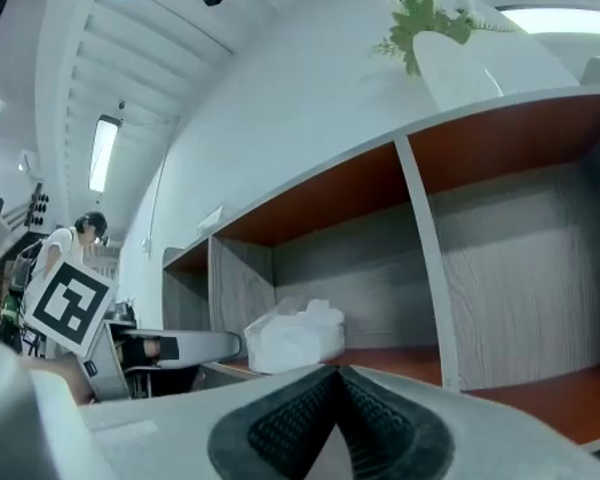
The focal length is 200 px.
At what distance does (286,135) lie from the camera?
0.478 meters

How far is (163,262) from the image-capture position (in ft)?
1.707

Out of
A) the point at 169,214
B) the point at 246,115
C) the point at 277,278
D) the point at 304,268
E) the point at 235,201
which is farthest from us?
the point at 169,214

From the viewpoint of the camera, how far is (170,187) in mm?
1126

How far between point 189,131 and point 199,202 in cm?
75.4

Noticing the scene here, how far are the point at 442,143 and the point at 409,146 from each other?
4.1 cm

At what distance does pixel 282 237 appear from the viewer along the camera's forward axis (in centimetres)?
37.1

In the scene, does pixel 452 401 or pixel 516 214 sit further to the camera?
pixel 516 214

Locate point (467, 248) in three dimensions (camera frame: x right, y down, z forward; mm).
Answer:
(202, 4, 195)

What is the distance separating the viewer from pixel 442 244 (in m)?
0.216

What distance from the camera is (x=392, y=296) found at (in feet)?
0.815

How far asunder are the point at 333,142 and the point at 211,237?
27.7 cm

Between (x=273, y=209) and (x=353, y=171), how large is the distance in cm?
11.6

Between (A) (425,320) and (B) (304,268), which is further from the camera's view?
(B) (304,268)

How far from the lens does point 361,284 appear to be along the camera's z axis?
283 millimetres

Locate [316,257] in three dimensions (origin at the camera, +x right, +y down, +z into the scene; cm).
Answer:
(2.7, 3.0, 34.7)

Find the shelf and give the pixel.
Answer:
[418, 238]

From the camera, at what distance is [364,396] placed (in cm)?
6.8
